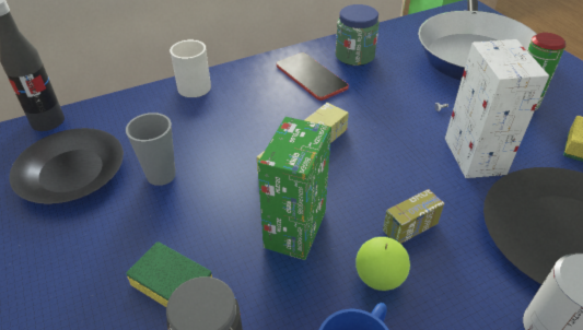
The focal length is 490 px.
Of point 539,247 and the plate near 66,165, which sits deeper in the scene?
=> plate near 66,165
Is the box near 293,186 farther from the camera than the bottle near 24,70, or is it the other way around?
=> bottle
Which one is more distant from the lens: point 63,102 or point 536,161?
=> point 63,102
